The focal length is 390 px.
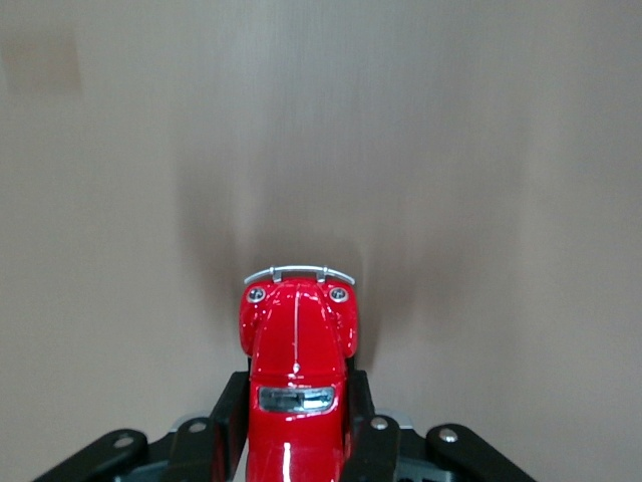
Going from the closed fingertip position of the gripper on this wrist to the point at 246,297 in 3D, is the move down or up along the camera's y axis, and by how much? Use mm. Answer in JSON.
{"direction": "up", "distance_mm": 43}

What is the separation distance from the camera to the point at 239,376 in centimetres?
15.8

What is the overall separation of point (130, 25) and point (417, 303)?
156mm

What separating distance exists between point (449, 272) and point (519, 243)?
3.0 cm

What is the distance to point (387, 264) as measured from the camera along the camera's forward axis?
0.520 ft

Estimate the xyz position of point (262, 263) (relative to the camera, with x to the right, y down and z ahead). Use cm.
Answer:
(-2.5, 0.7, 15.9)

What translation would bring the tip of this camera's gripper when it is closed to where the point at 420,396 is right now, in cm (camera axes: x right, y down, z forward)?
(5.2, 0.3, 0.2)

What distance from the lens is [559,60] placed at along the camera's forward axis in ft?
0.48

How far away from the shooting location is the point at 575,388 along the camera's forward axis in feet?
0.54

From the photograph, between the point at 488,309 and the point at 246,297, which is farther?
the point at 488,309

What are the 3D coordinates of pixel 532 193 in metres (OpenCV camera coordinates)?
(0.082, -0.021, 0.153)

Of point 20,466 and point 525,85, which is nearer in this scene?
point 525,85

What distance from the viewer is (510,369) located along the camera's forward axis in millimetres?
164

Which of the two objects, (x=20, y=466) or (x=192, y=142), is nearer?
(x=192, y=142)

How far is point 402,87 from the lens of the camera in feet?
0.48

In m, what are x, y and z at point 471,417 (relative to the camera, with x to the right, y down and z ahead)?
(0.064, 0.075, 0.168)

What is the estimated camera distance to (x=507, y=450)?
0.17 metres

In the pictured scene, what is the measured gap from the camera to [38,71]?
0.490 ft

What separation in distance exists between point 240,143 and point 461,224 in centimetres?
9.4

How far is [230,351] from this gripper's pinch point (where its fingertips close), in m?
0.03

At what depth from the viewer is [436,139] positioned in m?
0.15

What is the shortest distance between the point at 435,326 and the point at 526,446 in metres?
0.07

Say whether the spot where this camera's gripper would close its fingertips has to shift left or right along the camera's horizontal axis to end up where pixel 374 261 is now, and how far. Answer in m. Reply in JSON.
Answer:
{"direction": "right", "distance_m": 0.031}

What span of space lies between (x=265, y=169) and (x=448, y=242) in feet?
0.26

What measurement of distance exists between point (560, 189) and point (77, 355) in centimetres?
21.2
